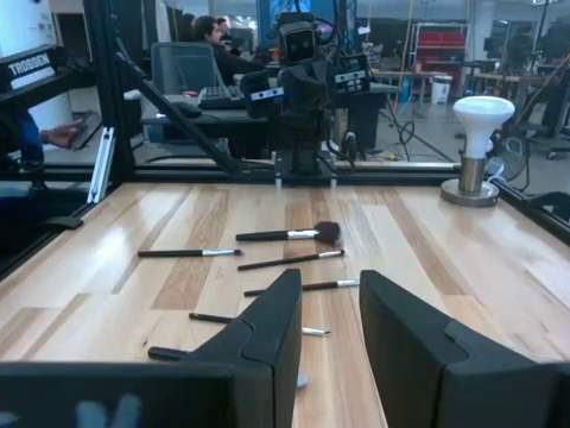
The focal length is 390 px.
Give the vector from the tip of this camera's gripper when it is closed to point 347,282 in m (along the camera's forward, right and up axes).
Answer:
(0.323, 0.057, -0.058)

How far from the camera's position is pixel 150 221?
1.908 feet

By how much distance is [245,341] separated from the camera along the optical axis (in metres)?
0.065

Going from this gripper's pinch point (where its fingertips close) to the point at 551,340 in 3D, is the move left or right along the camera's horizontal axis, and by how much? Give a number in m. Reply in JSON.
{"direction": "right", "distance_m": 0.234}

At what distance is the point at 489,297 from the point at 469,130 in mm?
328

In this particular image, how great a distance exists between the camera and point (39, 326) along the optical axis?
363 mm

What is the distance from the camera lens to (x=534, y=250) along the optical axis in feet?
1.679

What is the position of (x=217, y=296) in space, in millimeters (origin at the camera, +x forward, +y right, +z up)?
(410, -71, -88)

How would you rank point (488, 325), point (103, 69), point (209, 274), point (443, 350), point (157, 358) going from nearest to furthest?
1. point (443, 350)
2. point (157, 358)
3. point (488, 325)
4. point (209, 274)
5. point (103, 69)

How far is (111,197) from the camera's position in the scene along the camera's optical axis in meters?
0.672

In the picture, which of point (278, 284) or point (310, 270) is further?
point (310, 270)

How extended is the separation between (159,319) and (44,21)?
4.157 m

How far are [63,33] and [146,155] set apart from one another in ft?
11.795

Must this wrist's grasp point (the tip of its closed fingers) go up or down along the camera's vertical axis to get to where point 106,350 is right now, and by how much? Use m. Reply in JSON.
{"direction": "down", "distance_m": 0.099}

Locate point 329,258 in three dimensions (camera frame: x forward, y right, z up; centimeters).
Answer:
(48.8, 5.6, -5.6)

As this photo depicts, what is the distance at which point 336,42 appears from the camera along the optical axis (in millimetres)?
573

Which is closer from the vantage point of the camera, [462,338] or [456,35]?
[462,338]

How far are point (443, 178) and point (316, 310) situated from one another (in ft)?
1.596

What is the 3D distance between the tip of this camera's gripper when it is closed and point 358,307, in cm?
30.2

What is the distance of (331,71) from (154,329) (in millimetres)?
421

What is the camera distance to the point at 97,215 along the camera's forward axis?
1.976ft

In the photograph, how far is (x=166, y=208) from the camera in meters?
0.630

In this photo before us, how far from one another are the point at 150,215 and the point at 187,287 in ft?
0.721

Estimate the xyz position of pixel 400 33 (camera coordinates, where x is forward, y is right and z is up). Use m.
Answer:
(3.784, 1.148, 1.785)

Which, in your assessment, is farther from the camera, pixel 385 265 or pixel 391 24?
pixel 391 24

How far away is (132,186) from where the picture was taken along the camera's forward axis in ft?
2.399

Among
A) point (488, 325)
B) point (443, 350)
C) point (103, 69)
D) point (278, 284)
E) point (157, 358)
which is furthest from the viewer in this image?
point (103, 69)
